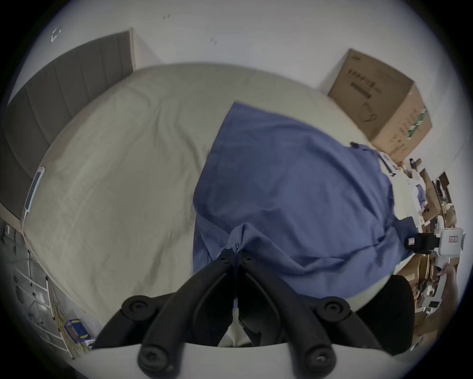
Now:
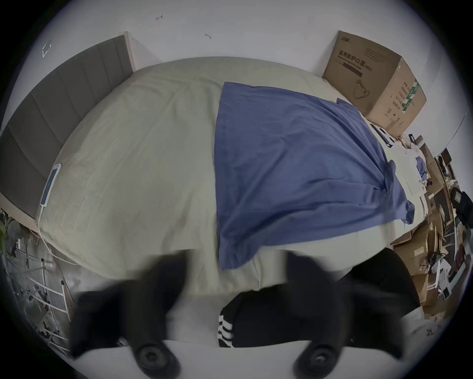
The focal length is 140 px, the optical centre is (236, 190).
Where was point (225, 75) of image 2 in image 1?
[224, 89]
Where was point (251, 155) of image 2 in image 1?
[238, 201]
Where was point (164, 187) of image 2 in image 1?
[134, 232]
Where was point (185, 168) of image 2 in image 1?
[158, 210]
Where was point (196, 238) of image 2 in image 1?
hidden
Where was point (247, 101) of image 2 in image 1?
[244, 124]
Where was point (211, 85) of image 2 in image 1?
[207, 99]
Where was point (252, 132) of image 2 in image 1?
[244, 168]
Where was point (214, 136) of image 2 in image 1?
[197, 169]
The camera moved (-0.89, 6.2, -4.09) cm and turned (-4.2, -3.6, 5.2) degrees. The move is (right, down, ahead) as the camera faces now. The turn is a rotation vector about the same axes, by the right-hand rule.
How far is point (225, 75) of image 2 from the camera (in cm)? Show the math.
In image 1: (224, 89)
Lens distortion: too large to triangulate
Estimated depth ~ 44.3 cm
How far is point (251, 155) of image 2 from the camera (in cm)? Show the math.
In image 1: (238, 201)
Lens distortion: small
Corrected for the turn = (238, 201) rotated by (4.2, 3.6, -5.2) degrees = (247, 190)
Shift in y = 190 - 155 = 35 px
Pixels from centre = 190 - 190 = 0 px
Depth = (focal length * move down - pixels from centre * move ahead) / shift = (140 * 6.2 - 0 * (-4.09)) / 35 = (868 - 0) / 35 = 868 / 35 = 24.8 cm
